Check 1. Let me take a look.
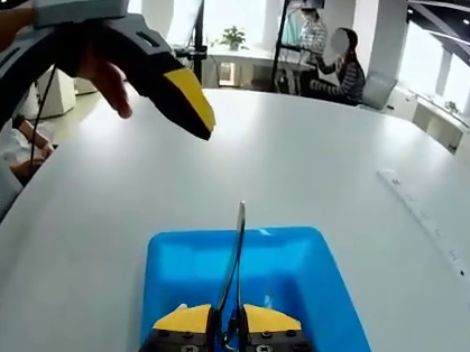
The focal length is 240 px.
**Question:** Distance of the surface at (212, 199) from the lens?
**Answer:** 26.6 cm.

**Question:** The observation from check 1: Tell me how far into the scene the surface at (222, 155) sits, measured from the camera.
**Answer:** 35.3 cm.

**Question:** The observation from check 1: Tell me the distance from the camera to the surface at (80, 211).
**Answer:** 22.5 cm.

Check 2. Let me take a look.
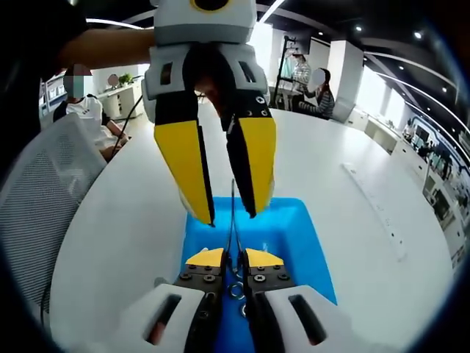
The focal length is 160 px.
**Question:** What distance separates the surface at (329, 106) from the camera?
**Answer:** 152.1 cm.

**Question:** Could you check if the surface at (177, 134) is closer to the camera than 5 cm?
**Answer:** No.

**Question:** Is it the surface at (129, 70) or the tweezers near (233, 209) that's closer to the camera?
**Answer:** The tweezers near (233, 209).

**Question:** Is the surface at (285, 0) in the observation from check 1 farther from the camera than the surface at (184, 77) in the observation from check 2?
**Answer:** Yes.

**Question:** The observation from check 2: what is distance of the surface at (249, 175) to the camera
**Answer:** 7.5 cm.

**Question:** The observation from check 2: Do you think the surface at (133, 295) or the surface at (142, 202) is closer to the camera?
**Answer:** The surface at (133, 295).

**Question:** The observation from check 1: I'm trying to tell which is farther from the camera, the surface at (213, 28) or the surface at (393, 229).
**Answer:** The surface at (213, 28).

